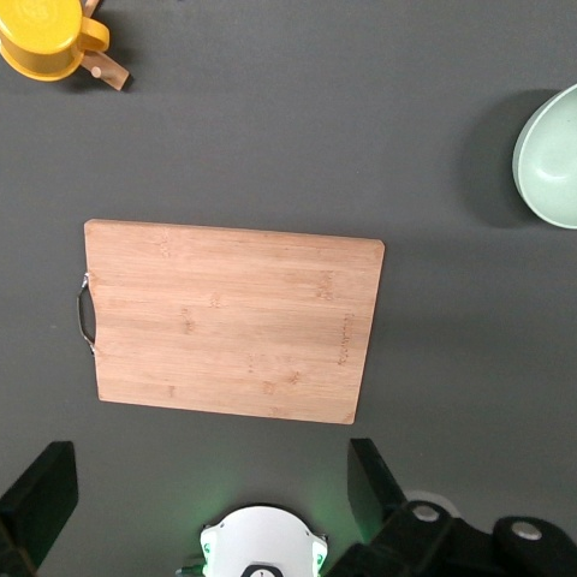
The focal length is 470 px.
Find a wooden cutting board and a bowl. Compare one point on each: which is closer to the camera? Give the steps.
Wooden cutting board: at (232, 321), depth ≈ 54.7 cm
Bowl: at (569, 150), depth ≈ 45.4 cm
Comparison: 45.4 < 54.7
Closer to the camera: bowl
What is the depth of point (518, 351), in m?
0.544
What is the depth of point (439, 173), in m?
0.478
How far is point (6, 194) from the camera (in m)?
0.524
